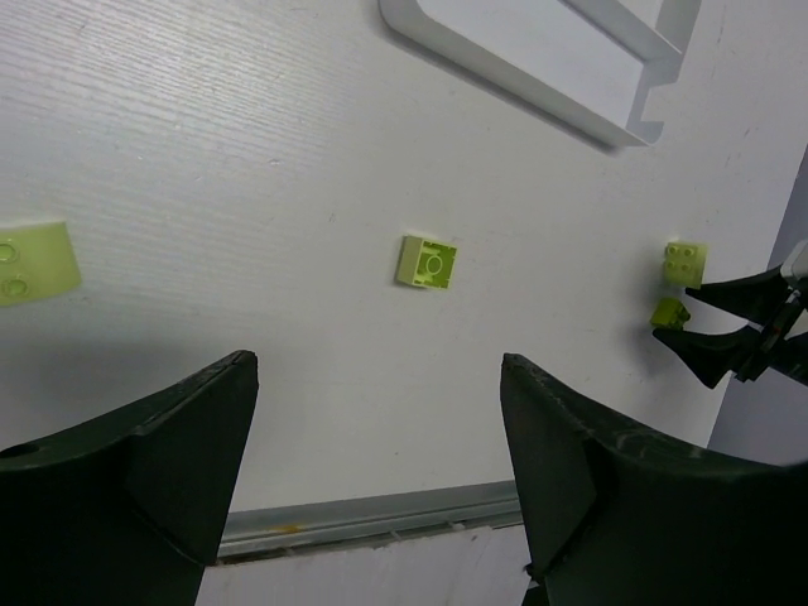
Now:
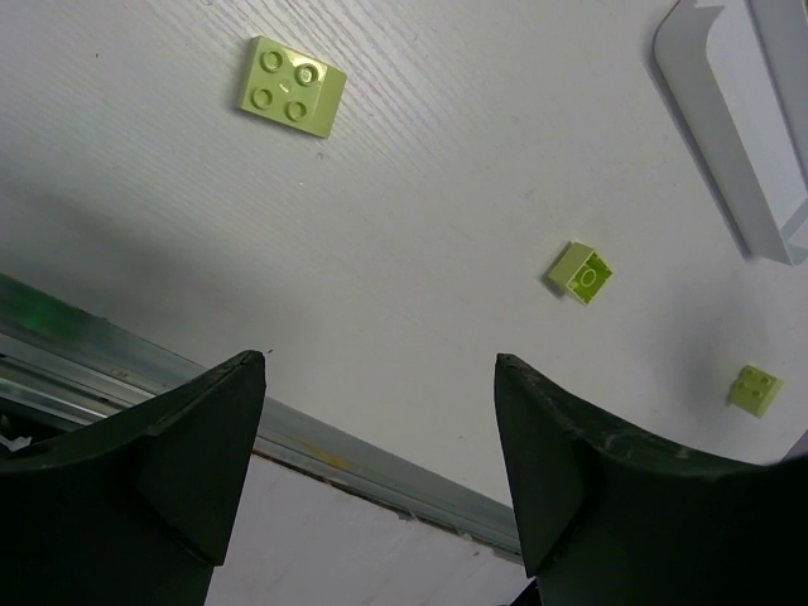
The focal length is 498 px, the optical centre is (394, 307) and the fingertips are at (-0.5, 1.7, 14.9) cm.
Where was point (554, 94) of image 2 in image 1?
[302, 116]
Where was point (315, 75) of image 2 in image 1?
[13, 248]
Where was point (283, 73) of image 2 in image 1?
out of view
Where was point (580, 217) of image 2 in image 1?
[401, 209]
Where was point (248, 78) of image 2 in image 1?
out of view
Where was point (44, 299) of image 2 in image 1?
out of view
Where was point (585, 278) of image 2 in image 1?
[430, 267]
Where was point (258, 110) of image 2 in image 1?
out of view
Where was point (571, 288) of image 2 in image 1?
[420, 283]
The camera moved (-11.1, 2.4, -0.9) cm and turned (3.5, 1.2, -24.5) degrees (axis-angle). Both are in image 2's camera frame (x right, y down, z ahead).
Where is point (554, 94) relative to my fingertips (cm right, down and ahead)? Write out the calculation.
Same point in image 1: (302, 116)
Lens distortion: small
Corrected for the turn = (302, 116) rotated by (-3.5, -1.2, 24.5) degrees = (373, 126)
Disparity in x = 373 - 554 = -181 px
Pixels from centre = 373 - 394 = -21 px
Depth = (focal length * move right - pixels from centre * move ahead) / disparity = (498 * (-11.1) - (-21) * (-0.9)) / (-181) = (-5527.8 - 18.9) / (-181) = -5546.7 / (-181) = 30.6 cm
Right of the camera ≈ 10.0 cm
Down from the camera ≈ -13.3 cm
Offset = (right, down, depth) - fingertips = (10.0, -13.3, 30.6) - (-0.5, 1.7, 14.9) = (10.5, -15.0, 15.7) cm
Would closing now pinch that exact spot? no
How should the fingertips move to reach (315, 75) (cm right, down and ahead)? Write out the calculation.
Same point in image 1: (13, 248)
Lens distortion: small
Corrected for the turn = (13, 248) rotated by (-3.5, -1.2, 24.5) degrees = (55, 123)
Disparity in x = 55 - 315 = -260 px
Pixels from centre = 55 - 394 = -339 px
Depth = (focal length * move right - pixels from centre * move ahead) / disparity = (498 * (-11.1) - (-339) * (-0.9)) / (-260) = (-5527.8 - 305.1) / (-260) = -5832.9 / (-260) = 22.4 cm
Right of the camera = (x - centre x) * depth / focal length = (315 - 394) * 22.4 / 498 = -3.6 cm
Down from the camera = (y - centre y) * depth / focal length = (75 - 307) * 22.4 / 498 = -10.4 cm
Offset = (right, down, depth) - fingertips = (-3.6, -10.4, 22.4) - (-0.5, 1.7, 14.9) = (-3.1, -12.1, 7.5) cm
Would closing now pinch that exact spot? no
